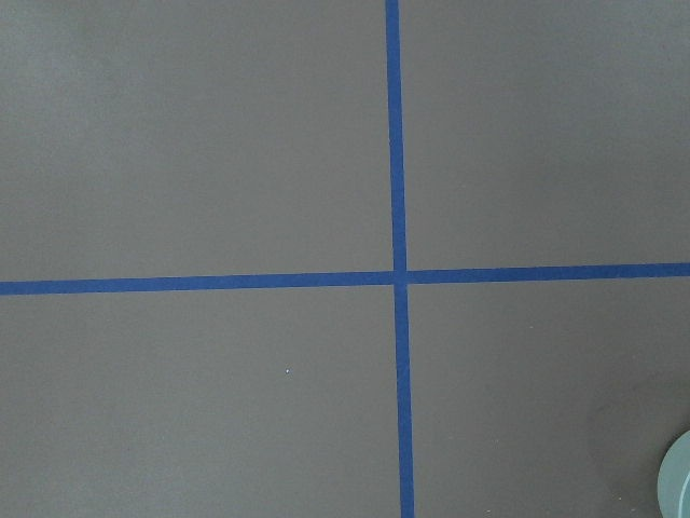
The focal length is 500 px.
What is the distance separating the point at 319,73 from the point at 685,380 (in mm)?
351

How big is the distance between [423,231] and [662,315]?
0.608 feet

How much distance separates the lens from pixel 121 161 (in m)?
0.375

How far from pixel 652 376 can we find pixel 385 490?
213mm

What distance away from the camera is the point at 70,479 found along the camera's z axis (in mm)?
373

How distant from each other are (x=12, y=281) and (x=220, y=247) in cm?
16.0

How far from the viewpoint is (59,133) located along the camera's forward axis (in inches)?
14.82

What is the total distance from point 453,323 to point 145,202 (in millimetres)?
246

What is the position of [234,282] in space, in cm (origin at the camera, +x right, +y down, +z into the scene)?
(-8.2, 1.6, 37.2)

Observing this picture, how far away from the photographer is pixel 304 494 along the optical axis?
14.51 inches

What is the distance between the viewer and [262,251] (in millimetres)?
372

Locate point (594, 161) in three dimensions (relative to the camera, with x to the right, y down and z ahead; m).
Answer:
(0.184, -0.073, 0.368)

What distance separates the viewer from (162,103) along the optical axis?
37.5 centimetres

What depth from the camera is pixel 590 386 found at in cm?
36.6

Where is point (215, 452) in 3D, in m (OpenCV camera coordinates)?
(-0.096, 0.142, 0.371)

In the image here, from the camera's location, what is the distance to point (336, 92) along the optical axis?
14.67 inches

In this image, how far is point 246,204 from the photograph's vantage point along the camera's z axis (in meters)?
0.373

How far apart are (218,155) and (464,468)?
294 millimetres
